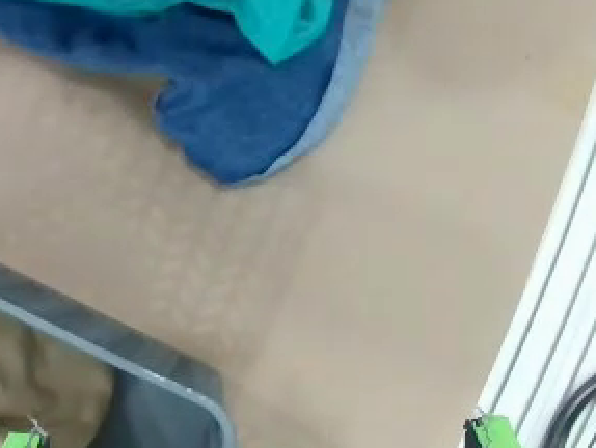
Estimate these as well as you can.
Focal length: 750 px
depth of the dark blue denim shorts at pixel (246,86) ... 16.2 inches
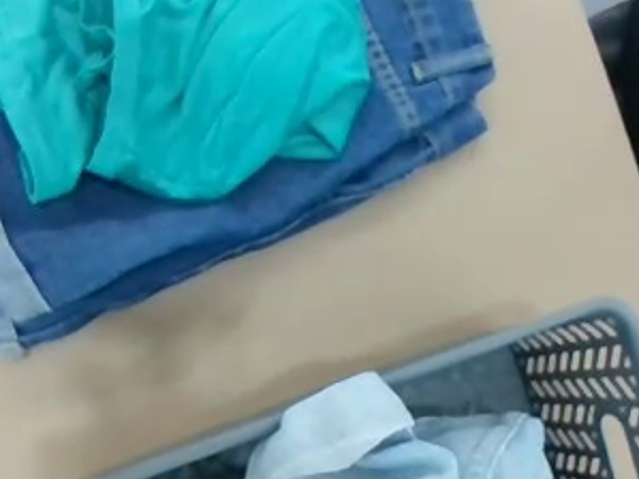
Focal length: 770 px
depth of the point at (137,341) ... 17.1 inches
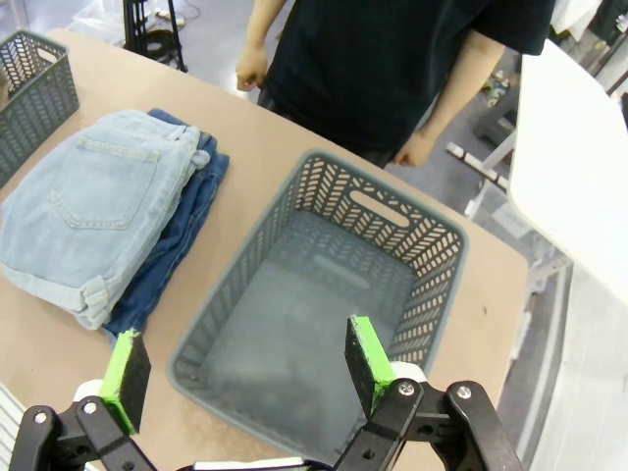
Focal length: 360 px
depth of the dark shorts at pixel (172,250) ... 16.6 inches
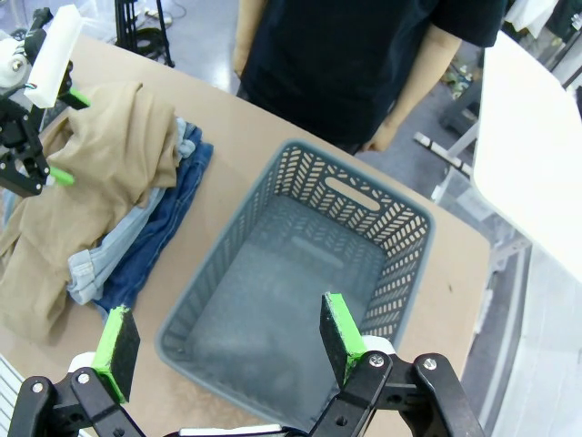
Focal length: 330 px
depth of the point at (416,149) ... 65.0 inches
